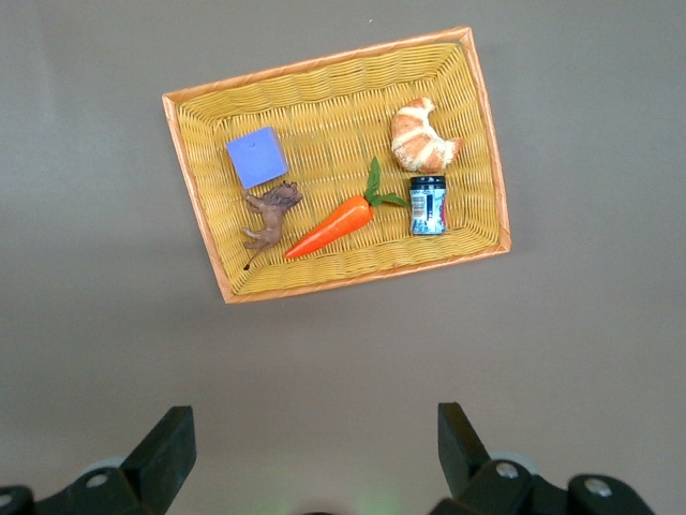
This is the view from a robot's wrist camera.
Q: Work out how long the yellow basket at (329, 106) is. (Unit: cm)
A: 38.4 cm
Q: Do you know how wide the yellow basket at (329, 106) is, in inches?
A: 10.8 in
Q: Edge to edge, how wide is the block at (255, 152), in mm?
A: 64 mm
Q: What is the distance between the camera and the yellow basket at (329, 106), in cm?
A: 55.9 cm
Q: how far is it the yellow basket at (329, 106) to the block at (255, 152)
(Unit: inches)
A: 4.8 in
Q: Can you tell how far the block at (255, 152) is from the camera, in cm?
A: 52.3 cm
